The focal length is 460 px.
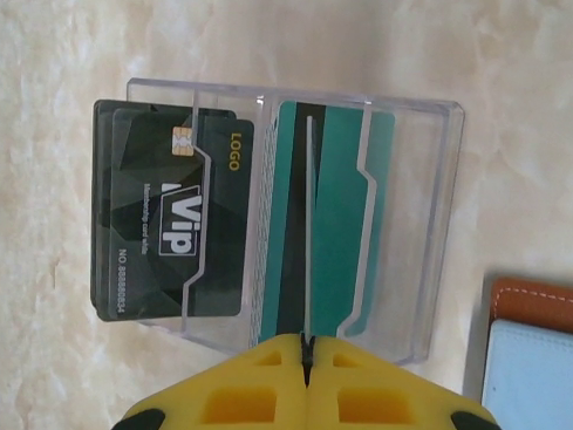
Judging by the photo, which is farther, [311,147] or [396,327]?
[396,327]

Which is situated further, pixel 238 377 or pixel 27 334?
pixel 27 334

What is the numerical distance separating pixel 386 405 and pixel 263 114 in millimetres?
173

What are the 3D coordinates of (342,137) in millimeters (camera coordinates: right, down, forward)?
(20, -27, 160)

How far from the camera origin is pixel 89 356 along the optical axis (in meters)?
0.35

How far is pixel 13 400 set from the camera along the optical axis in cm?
44.0

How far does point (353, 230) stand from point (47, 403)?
357 mm

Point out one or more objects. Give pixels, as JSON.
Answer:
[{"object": "clear plastic box", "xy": [442, 203]}]

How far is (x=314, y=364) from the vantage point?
7.9cm

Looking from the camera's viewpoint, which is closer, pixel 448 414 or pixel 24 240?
pixel 448 414

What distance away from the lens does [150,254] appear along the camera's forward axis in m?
0.19

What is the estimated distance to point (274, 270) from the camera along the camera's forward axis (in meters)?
0.16

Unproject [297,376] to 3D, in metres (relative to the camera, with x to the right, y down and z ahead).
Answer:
(0.002, 0.026, 0.075)

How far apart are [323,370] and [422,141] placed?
125 mm

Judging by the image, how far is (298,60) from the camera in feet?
0.69

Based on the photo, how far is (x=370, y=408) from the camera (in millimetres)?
73

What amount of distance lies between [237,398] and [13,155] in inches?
15.30

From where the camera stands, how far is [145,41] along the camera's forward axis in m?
0.27
